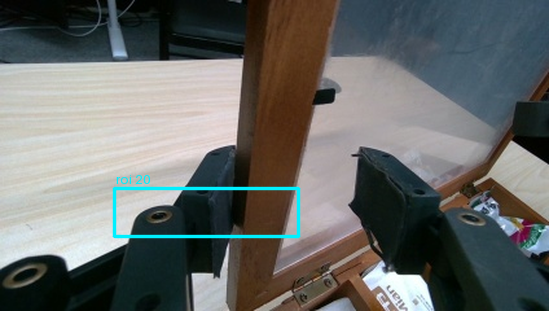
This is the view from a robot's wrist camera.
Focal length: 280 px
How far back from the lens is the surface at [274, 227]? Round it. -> Approx. 9cm.
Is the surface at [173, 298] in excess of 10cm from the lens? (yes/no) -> No.
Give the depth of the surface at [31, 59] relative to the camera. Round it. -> Approx. 129cm.
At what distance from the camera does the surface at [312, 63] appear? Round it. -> Approx. 6cm.
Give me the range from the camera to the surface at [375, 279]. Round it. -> Approx. 16cm.
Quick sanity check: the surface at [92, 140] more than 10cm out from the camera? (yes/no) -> Yes.
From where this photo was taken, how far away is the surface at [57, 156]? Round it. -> Approx. 22cm.
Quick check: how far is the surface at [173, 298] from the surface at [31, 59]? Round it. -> Approx. 173cm.
